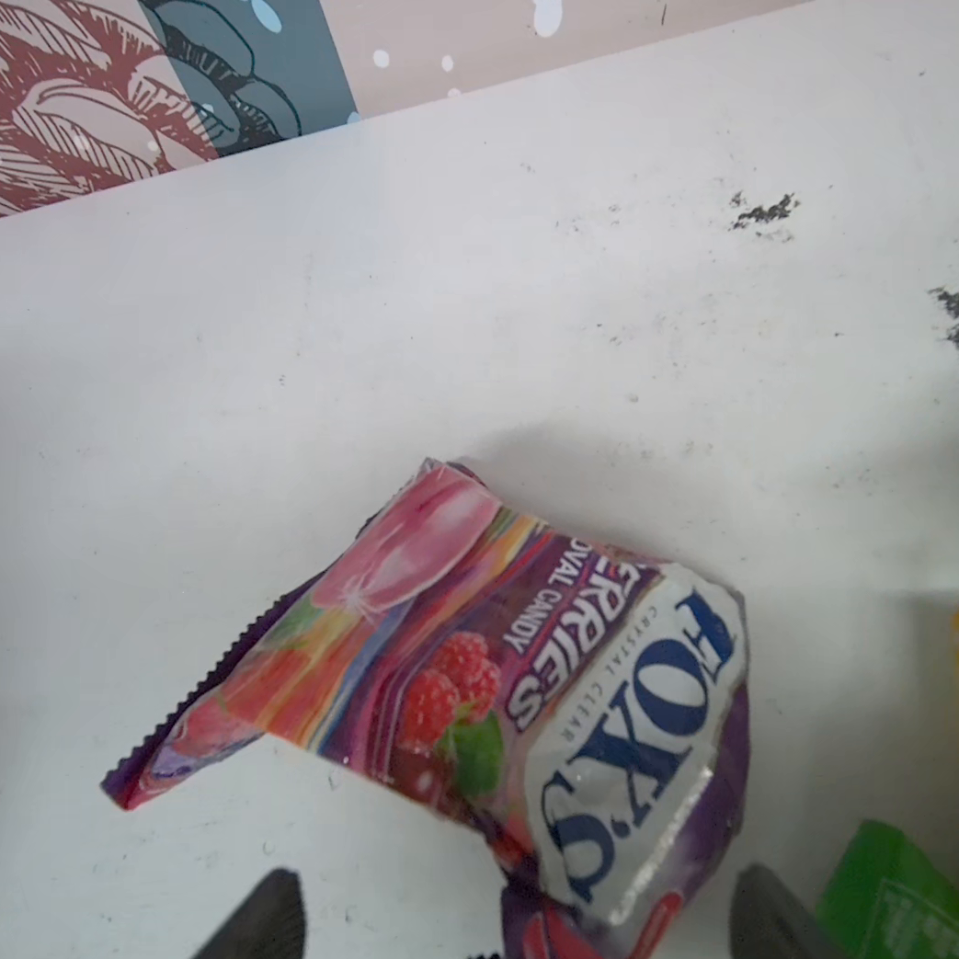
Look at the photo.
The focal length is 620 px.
> To guide a person at the camera from the green packet at pixel (898, 917) to the candy packet at pixel (512, 668), do I say go left or right?
left
> If this image were projected onto a see-through screen, is the green packet at pixel (898, 917) on the right or left for viewers behind the screen?
left
